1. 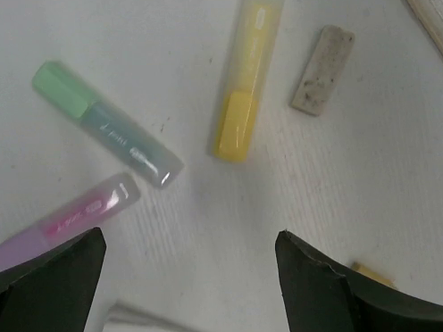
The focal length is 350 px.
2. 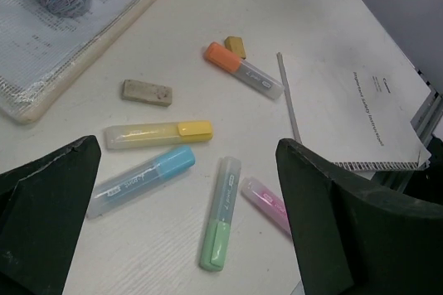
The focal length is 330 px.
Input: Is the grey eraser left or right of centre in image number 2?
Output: left
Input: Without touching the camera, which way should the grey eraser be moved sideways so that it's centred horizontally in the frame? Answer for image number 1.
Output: left
